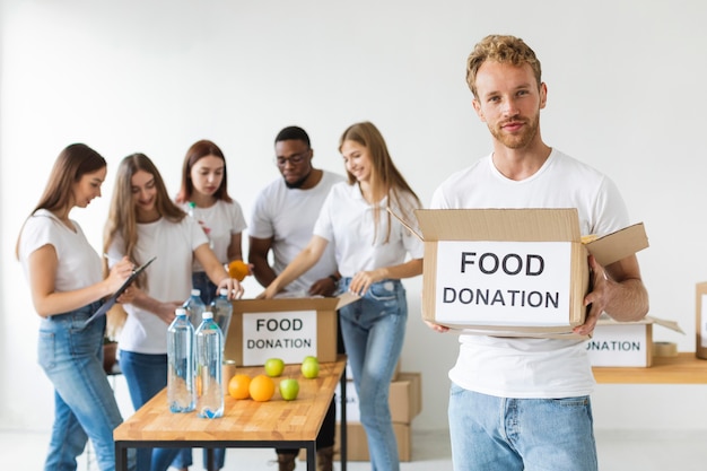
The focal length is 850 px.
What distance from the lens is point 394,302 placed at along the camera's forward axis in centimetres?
340

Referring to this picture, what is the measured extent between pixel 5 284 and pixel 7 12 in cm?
158

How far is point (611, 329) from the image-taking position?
2975 mm

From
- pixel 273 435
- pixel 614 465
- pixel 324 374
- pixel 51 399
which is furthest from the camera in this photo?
pixel 51 399

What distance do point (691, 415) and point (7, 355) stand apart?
3.93 metres

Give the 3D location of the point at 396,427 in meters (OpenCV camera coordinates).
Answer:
(0.22, 0.98, 4.34)

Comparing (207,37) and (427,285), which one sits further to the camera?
(207,37)

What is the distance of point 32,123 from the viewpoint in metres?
4.98

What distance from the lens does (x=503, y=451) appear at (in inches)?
67.2

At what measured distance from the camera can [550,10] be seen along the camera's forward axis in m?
4.73

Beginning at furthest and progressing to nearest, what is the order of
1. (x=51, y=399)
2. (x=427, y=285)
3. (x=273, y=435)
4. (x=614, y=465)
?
(x=51, y=399) → (x=614, y=465) → (x=273, y=435) → (x=427, y=285)

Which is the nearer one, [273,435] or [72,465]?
[273,435]

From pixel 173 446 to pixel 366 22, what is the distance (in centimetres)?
322

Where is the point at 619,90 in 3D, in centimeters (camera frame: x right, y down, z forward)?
(147, -80, 472)

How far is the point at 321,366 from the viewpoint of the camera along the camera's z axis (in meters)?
2.98

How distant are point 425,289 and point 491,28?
3.47 m

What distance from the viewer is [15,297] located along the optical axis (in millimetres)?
4996

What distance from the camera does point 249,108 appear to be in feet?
16.1

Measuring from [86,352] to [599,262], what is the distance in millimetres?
1921

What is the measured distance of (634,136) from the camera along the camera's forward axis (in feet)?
15.5

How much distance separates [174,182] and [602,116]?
8.00 ft

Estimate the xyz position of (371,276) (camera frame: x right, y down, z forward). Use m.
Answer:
(0.07, 0.15, 3.24)
